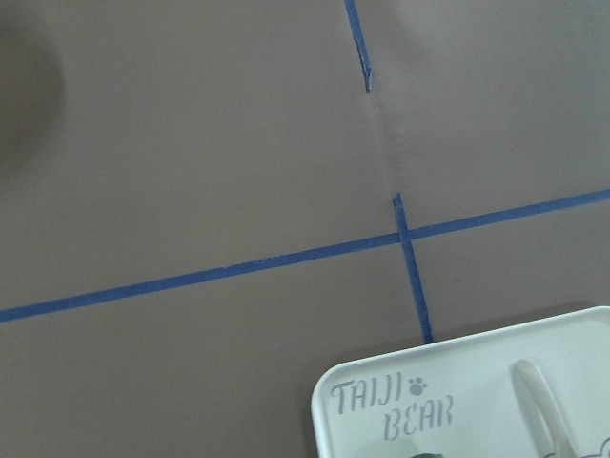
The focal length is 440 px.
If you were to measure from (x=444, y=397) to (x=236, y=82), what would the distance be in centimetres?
34.2

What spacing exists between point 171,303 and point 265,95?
8.21 inches

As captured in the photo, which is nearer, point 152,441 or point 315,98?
point 152,441

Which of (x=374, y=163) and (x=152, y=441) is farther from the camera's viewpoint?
(x=374, y=163)

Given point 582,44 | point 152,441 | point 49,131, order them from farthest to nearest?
point 582,44, point 49,131, point 152,441

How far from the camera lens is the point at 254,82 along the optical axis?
1.378 ft

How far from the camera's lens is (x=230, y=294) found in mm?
385

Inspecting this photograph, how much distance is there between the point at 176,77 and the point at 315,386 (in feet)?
0.999

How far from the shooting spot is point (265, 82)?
42.1cm

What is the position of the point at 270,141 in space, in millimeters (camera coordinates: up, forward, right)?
(83, 412, -33)

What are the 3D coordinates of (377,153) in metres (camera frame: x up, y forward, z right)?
(0.074, 0.421, 0.069)

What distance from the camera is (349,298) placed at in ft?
1.301

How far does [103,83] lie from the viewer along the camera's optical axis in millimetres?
405

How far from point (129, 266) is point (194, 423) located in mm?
142

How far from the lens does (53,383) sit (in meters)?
0.358

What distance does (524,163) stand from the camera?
43.6 cm

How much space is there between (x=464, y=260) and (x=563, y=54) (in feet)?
0.815

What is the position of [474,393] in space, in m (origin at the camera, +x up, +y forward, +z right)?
(-0.143, 0.391, 0.149)

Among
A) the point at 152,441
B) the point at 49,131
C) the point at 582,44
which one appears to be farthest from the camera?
the point at 582,44

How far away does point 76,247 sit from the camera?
0.378m

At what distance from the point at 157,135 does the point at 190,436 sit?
0.261 meters

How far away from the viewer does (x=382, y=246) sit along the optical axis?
0.407m

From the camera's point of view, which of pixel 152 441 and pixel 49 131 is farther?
pixel 49 131
